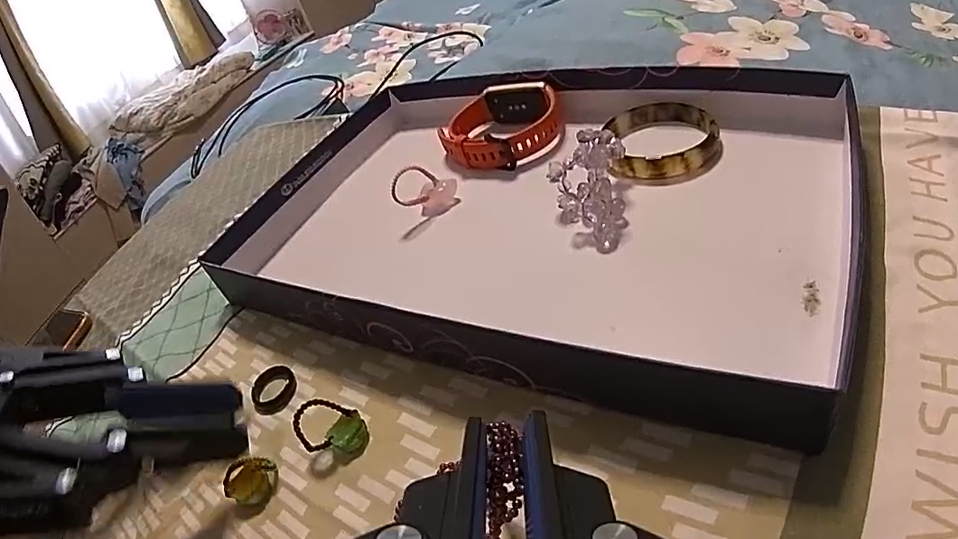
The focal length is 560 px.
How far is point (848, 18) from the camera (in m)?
0.513
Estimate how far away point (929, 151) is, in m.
0.202
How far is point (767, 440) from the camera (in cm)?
14.3
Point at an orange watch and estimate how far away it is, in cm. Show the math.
Position in the image: (529, 106)
Edges: (452, 161), (556, 91)
Apparent span = √((556 − 452)² + (161 − 91)²) = 125 px
Physical span ≈ 7.2 cm
Distance from the camera = focal length × physical span / apparent span = 560 × 7.2 / 125 = 32.3 cm
